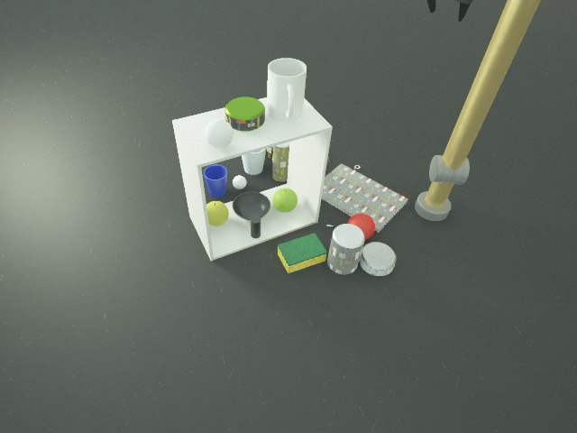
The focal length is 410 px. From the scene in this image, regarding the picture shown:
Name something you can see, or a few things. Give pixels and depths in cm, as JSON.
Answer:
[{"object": "can", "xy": [245, 114], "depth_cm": 84.6}, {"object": "book", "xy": [361, 196], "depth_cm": 117.6}]

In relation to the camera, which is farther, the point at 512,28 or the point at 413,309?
the point at 413,309

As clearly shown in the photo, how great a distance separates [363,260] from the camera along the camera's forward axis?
99.6 cm

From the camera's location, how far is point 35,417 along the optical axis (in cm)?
74.4

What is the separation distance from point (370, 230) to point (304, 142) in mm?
276

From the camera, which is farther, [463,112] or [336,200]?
[336,200]

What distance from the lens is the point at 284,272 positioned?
0.997m

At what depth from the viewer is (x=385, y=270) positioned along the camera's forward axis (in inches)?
38.73

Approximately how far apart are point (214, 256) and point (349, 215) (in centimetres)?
38.7

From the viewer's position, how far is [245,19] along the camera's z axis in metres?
2.000

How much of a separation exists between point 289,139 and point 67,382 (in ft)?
2.164

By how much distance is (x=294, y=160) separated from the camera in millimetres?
1104

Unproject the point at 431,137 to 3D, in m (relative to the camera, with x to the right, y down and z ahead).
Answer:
(0.476, -0.264, 1.402)

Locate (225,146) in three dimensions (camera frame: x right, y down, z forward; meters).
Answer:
(-0.125, -0.139, 0.812)

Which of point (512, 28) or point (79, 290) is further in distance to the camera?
point (79, 290)

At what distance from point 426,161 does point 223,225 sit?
68.1 centimetres

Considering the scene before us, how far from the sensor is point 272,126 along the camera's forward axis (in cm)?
88.0

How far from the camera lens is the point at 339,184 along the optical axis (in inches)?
47.44
